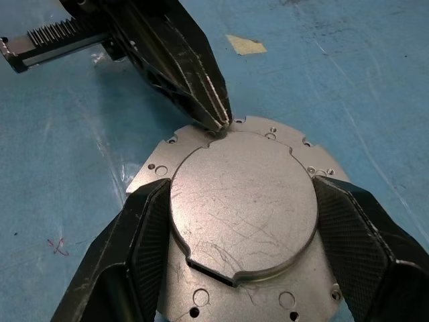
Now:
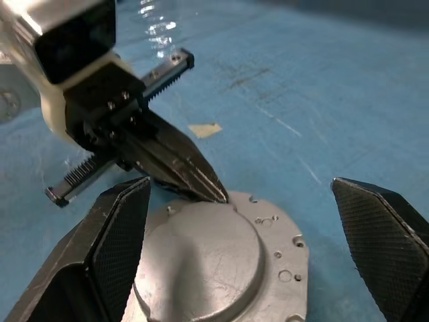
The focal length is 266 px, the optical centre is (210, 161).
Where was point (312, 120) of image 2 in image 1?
[368, 70]
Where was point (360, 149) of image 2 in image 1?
[412, 117]
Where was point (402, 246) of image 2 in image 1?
on the gripper
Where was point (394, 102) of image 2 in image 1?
out of view
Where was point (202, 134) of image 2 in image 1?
[242, 50]
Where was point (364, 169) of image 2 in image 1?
[412, 140]
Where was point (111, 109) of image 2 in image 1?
out of view
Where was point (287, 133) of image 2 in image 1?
[338, 76]
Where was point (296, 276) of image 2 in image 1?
moved
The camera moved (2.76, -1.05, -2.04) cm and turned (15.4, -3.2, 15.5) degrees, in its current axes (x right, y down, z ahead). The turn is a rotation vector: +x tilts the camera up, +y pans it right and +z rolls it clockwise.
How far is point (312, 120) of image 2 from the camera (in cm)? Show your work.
Same point in image 1: (368, 70)
Lens distortion: small
Corrected for the turn = (368, 70) rotated by (-15.4, 3.2, -15.5) degrees = (356, 104)
Parallax in x = 356 - 312 = 44 px
Pixels from centre = 356 - 210 = 146 px
Depth = (focal length * move right - pixels from centre * move ahead) / parallax = (266 * 2.76 - 146 * (-2.04)) / 44 = (734.16 - (-297.84)) / 44 = 1032 / 44 = 23.5 cm
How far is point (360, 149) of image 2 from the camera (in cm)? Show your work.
Same point in image 1: (412, 117)
Lens distortion: small
Corrected for the turn = (412, 117) rotated by (-15.4, 3.2, -15.5) degrees = (419, 133)
Parallax in x = 419 - 360 = 59 px
Pixels from centre = 419 - 210 = 209 px
Depth = (focal length * move right - pixels from centre * move ahead) / parallax = (266 * 2.76 - 209 * (-2.04)) / 59 = (734.16 - (-426.36)) / 59 = 1160.52 / 59 = 19.7 cm
